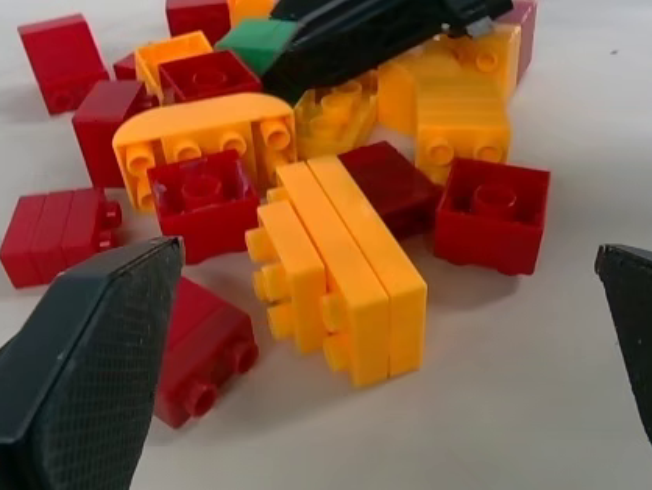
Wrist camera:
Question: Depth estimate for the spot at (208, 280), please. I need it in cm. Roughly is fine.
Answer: 20 cm

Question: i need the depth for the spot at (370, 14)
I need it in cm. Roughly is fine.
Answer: 21 cm

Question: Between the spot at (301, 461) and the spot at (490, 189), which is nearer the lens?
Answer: the spot at (301, 461)

